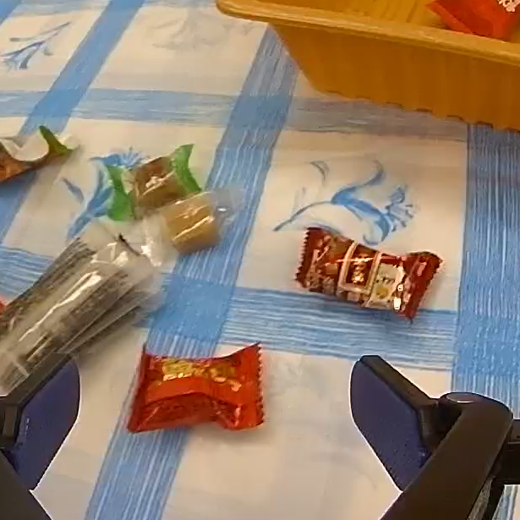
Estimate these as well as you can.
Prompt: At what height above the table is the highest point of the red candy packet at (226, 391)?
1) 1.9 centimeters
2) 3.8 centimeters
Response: 1

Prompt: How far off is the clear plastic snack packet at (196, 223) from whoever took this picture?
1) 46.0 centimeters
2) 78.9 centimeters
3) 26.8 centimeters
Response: 3

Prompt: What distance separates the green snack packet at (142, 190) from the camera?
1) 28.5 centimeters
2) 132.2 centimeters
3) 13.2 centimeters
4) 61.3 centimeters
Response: 1

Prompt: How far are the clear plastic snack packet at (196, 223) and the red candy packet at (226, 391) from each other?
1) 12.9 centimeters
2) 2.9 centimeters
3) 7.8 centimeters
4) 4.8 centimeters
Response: 3

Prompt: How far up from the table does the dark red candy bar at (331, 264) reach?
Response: 1.7 centimeters.

